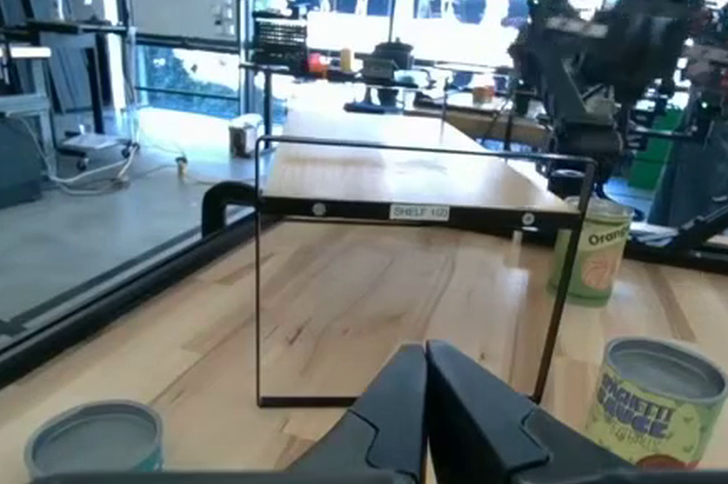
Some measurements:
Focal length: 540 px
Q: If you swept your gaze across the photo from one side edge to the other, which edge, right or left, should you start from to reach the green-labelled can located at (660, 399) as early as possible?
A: right
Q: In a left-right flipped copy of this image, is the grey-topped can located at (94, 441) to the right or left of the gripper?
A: right
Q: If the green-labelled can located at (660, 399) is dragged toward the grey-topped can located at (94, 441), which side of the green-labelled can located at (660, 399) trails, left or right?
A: right
